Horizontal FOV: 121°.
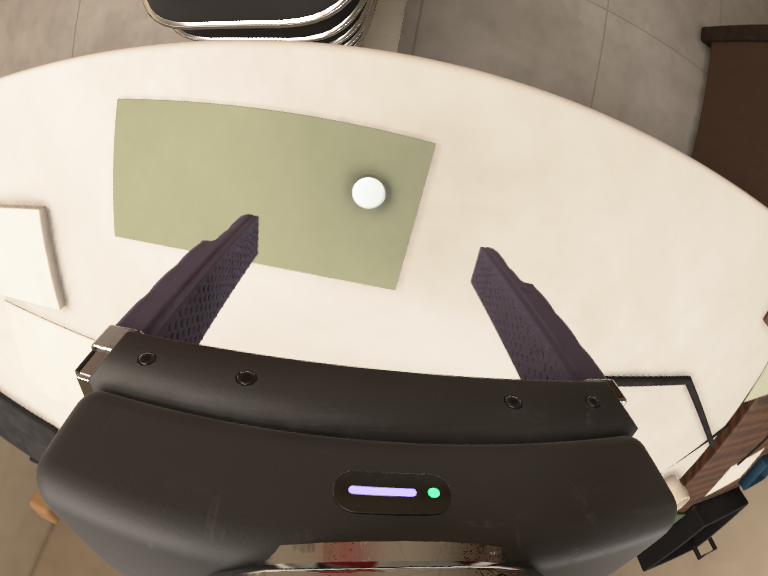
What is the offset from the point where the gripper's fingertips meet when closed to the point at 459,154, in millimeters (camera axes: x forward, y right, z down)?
(122, 81, -106)

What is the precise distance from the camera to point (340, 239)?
1.190 ft

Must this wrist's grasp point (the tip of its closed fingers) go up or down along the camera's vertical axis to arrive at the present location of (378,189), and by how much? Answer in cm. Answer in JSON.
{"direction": "up", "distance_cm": 6.9}

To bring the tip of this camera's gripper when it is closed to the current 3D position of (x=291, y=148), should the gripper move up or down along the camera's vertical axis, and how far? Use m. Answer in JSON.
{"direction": "up", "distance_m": 0.109}

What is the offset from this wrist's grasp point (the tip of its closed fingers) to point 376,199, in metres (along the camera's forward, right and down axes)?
(0.125, 0.002, -0.060)

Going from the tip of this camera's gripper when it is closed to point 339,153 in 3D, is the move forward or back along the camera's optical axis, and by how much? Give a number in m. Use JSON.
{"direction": "forward", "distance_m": 0.116}

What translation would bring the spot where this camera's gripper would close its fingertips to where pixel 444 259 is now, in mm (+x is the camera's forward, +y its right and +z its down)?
(173, 73, -8)

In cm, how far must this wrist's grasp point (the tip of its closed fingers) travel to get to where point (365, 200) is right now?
13.9

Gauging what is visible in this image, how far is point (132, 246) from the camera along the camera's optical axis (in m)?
0.355

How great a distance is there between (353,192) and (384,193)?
2.9cm

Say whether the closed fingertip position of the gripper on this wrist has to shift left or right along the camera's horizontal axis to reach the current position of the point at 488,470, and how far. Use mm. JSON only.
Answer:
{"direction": "right", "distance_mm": 27}

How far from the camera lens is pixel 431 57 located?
0.891 metres

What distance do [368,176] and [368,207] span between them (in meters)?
0.030

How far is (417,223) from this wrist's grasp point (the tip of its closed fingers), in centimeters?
16.5

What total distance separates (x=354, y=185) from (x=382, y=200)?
0.030 metres

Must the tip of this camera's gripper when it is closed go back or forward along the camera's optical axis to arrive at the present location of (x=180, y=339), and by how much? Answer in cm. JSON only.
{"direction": "back", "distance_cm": 9.9}

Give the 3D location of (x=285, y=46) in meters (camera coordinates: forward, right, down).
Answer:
(0.275, -0.091, -0.222)

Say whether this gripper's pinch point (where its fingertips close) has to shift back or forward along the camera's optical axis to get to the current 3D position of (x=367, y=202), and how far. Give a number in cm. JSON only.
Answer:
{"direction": "forward", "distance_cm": 12.6}

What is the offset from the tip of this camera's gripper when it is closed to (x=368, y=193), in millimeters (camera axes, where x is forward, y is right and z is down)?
(122, -6, -65)

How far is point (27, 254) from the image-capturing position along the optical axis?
32.8 cm
